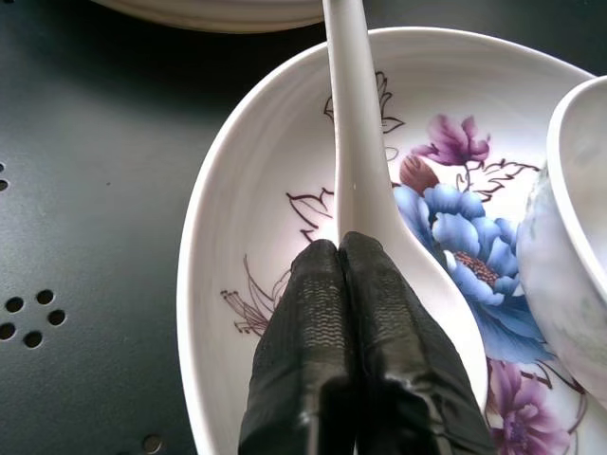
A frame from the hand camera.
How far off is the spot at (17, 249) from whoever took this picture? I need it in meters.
approximately 0.119 m

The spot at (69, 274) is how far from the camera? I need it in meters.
approximately 0.119 m

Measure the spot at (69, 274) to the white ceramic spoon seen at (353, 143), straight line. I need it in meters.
approximately 0.099 m

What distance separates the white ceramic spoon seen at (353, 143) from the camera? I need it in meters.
approximately 0.124 m

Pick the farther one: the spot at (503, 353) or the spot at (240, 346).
the spot at (503, 353)

